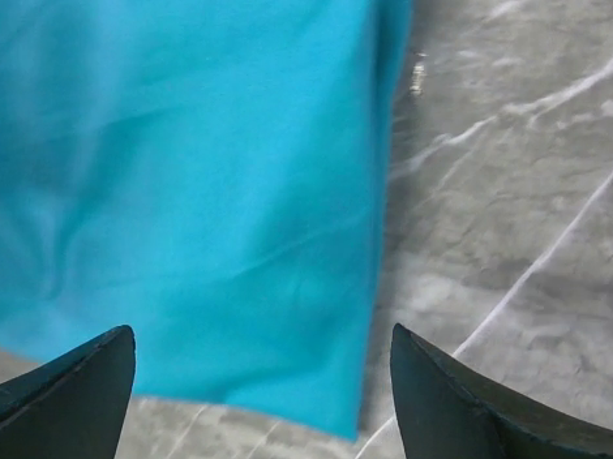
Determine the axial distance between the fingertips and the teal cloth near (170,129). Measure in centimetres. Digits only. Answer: 10
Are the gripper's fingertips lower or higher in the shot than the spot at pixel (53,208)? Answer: lower
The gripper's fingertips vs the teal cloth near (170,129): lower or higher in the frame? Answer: lower
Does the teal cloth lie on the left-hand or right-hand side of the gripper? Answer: left
